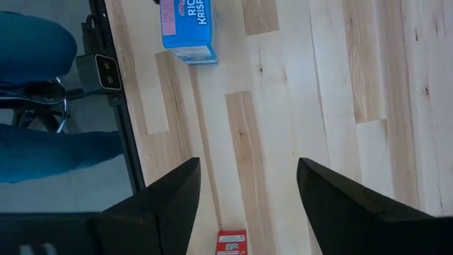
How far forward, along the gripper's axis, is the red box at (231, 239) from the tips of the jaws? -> around 0.152 m
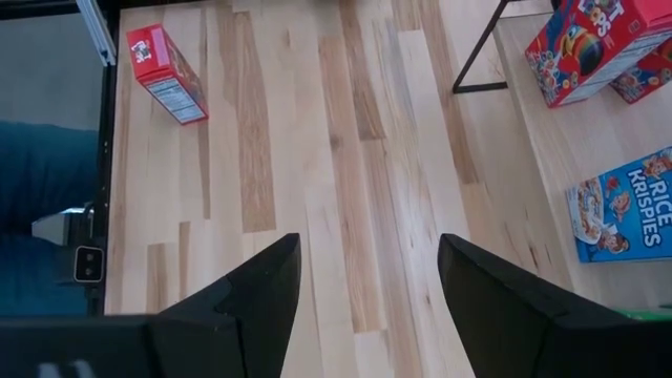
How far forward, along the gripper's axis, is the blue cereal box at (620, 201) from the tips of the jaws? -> around 0.151 m
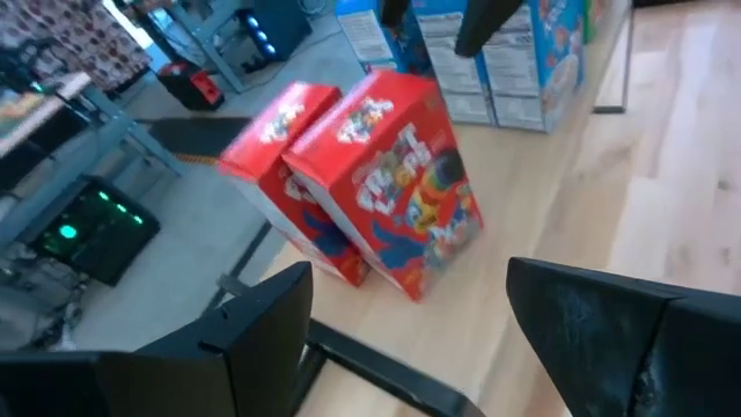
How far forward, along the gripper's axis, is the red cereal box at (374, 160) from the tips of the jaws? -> around 0.072 m
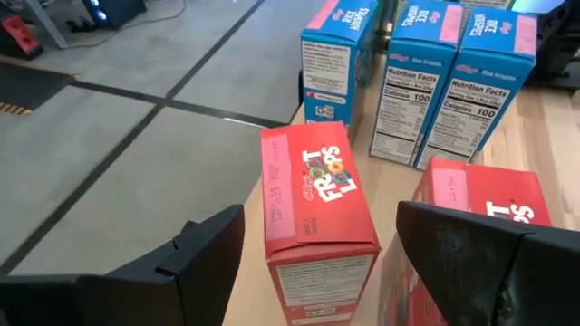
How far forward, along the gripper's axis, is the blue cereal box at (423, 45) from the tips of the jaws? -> around 0.114 m
